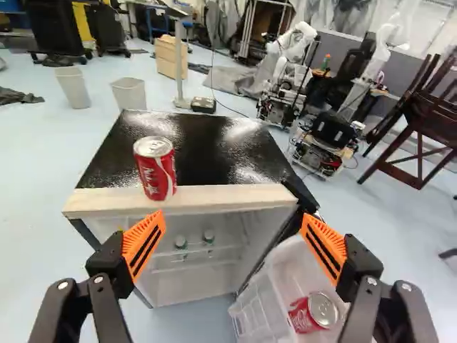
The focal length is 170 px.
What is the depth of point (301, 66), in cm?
226.4
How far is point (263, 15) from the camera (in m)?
4.028
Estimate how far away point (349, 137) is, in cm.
136.9
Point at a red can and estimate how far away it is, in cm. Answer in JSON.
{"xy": [156, 169], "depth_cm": 27.0}
